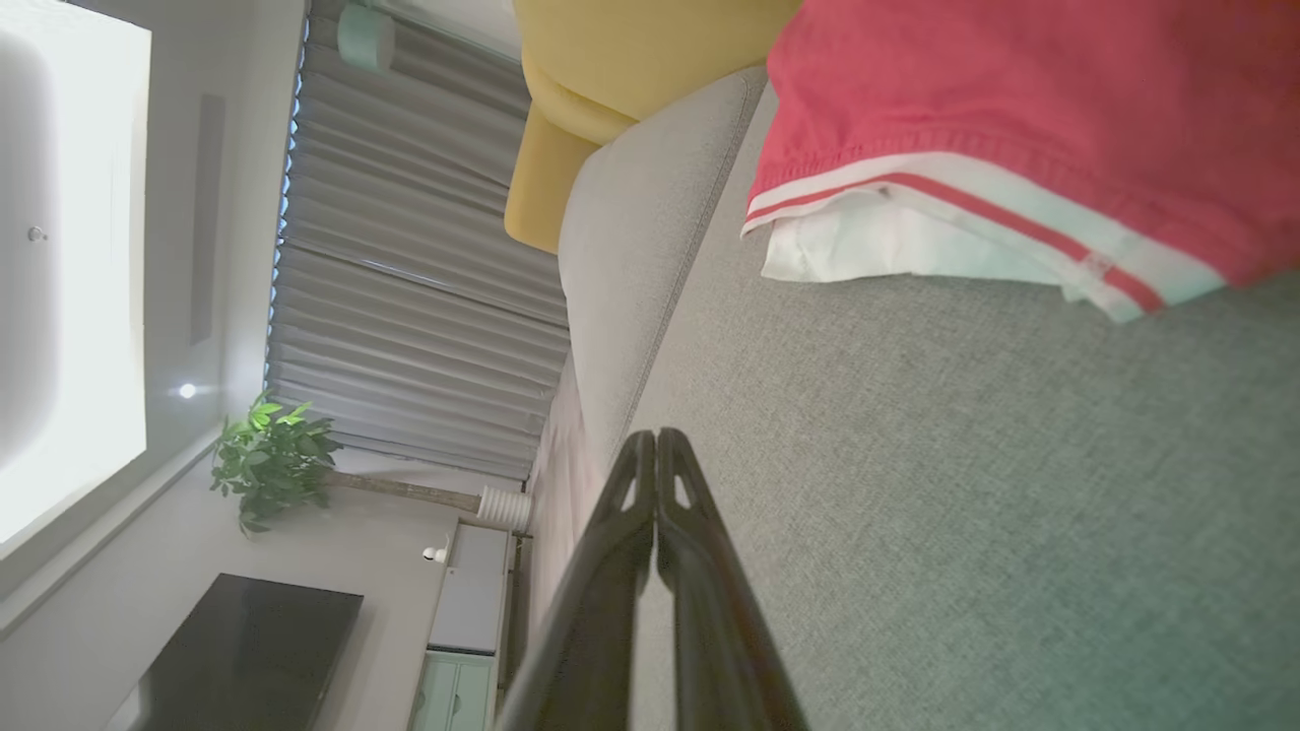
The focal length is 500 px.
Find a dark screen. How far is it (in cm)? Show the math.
Location: (243, 649)
Opposite edges: (162, 649), (332, 676)
Span in the image = √((332 − 162)² + (676 − 649)²) = 172 px
Physical span ≈ 73.4 cm
Distance from the camera = focal length × physical span ÷ span in the image = 500 × 73.4 ÷ 172 = 213.4 cm
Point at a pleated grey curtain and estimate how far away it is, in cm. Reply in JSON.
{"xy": [406, 264], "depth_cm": 341.2}
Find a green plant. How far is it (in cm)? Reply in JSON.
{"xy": [268, 457], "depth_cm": 292.6}
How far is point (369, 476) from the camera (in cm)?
340.0
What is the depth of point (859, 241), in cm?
17.4
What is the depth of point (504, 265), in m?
3.51
